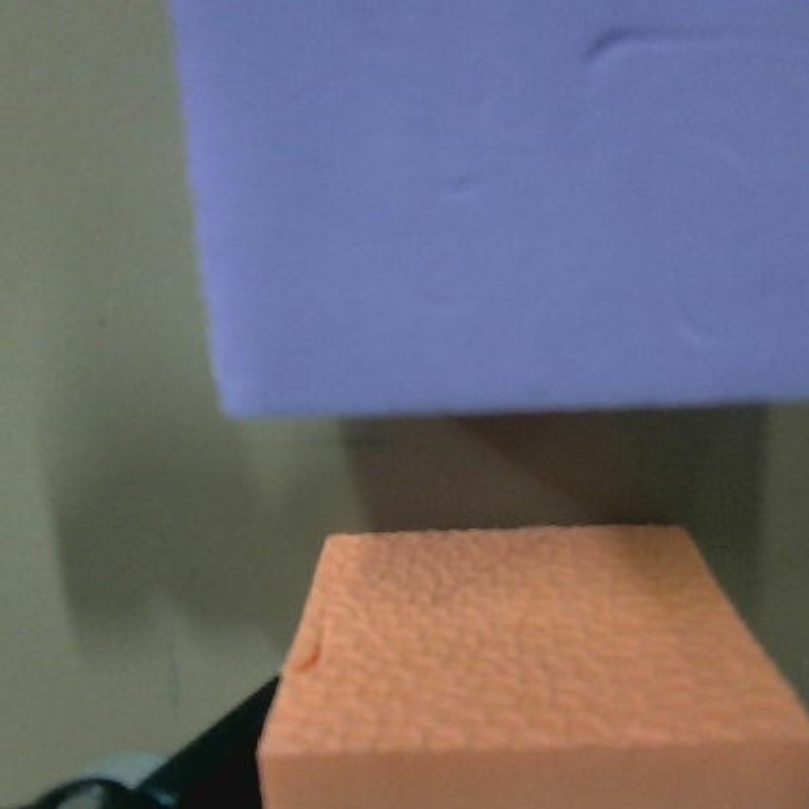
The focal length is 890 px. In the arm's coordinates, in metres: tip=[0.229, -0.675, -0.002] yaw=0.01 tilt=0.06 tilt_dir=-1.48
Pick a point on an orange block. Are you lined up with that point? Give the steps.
Orange block: pixel (523, 717)
Spot straight below the gripper: (503, 664)
Gap right in the image ≈ -0.001 m
Gap up in the image ≈ 0.027 m (measured parallel to the ground, though from here the point appears below the landing spot)
Image right, in the arm's axes = (cos(yaw), sin(yaw)) = (cos(0.01), sin(0.01)) = (1.000, 0.010)
Image up, in the arm's axes = (-sin(yaw), cos(yaw)) = (-0.010, 1.000)
Move = gap right · image right + gap up · image up = -0.001 · (1.000, 0.010) + 0.027 · (-0.010, 1.000) = (-0.001, 0.027) m
Target = tip + move = (0.229, -0.675) + (-0.001, 0.027) = (0.228, -0.648) m
Distance to move = √((-0.001)² + 0.027²) = 0.027 m
Lined up (within 0.02 m)? 0.027 ≥ 0.02, so no
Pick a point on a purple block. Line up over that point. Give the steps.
Purple block: pixel (476, 205)
Spot straight below the gripper: (503, 664)
Gap right in the image ≈ -0.005 m
Gap up in the image ≈ 0.080 m
Image right, in the arm's axes = (cos(yaw), sin(yaw)) = (cos(0.01), sin(0.01)) = (1.000, 0.010)
Image up, in the arm's axes = (-sin(yaw), cos(yaw)) = (-0.010, 1.000)
Move = gap right · image right + gap up · image up = -0.005 · (1.000, 0.010) + 0.080 · (-0.010, 1.000) = (-0.006, 0.080) m
Target = tip + move = (0.229, -0.675) + (-0.006, 0.080) = (0.223, -0.595) m
Distance to move = √((-0.006)² + 0.080²) = 0.080 m
Lined up before the move (within 0.02 m)? 0.080 ≥ 0.02, so no
